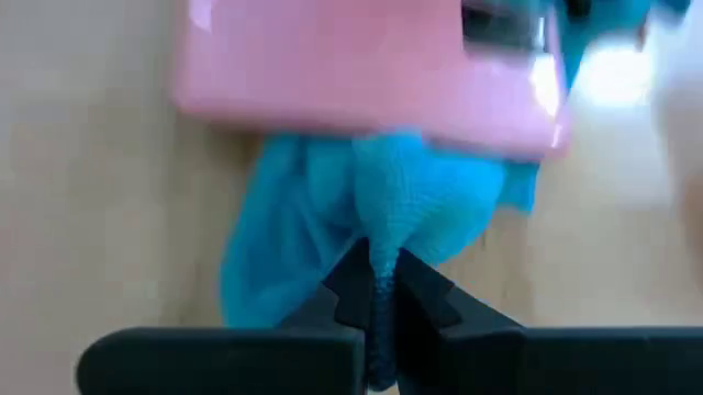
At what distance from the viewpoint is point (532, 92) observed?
0.138m

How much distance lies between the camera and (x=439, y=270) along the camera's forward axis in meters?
0.134

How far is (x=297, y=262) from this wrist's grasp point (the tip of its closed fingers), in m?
0.029

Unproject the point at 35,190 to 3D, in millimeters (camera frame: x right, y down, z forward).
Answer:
(-105, -3, 119)

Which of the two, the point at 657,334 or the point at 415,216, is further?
the point at 415,216

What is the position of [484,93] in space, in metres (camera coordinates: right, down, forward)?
(0.050, -0.039, 0.134)

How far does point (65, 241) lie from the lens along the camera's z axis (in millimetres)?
117

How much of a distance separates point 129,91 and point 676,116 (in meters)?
0.239

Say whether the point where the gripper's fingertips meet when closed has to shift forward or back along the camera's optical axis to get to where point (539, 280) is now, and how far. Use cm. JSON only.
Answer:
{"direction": "forward", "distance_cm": 3.0}

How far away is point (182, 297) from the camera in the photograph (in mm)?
119

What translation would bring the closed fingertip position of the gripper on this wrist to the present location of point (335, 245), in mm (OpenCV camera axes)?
(-15, -4, 6)

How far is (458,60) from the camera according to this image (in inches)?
5.31

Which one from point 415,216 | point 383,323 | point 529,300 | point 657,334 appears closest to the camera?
point 657,334

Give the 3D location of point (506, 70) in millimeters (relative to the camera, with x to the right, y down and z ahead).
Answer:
(60, -50, 138)

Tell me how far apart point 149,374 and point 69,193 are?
0.378 feet

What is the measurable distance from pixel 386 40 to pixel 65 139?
11.9 cm

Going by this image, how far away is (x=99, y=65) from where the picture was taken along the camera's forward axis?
13.2 cm

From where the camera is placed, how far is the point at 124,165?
12.5cm

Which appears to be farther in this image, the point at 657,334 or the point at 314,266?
the point at 314,266

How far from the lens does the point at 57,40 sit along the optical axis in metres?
0.131

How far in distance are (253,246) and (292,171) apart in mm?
29

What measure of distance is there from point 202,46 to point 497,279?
13.5 centimetres

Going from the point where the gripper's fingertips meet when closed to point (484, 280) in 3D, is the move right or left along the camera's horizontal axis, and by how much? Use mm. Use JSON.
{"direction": "right", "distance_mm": 41}

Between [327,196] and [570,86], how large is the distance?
4.97 inches

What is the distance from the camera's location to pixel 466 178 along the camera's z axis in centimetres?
12.1

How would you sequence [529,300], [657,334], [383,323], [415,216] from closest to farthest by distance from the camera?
[657,334], [383,323], [415,216], [529,300]

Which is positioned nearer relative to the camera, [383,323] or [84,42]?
[383,323]
